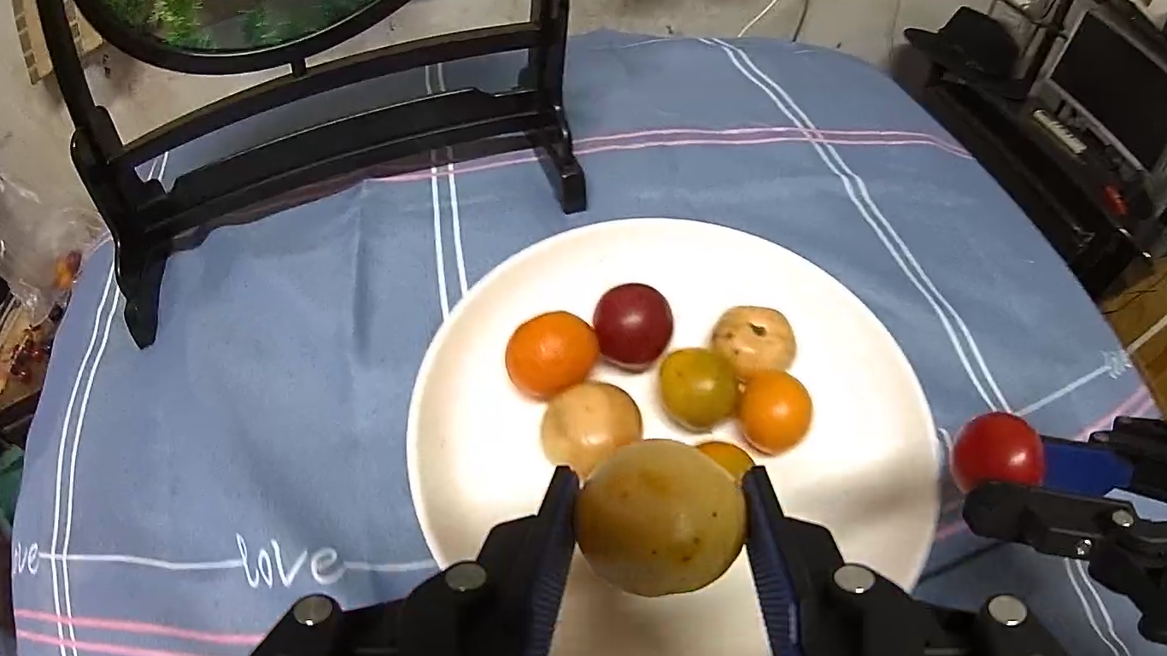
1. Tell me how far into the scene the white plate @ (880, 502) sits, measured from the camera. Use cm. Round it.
24 centimetres.
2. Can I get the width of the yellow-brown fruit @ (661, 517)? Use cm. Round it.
4 centimetres.
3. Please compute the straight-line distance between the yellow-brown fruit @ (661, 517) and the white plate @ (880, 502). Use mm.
186 millimetres.
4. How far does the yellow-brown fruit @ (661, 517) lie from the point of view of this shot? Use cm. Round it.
10 centimetres.
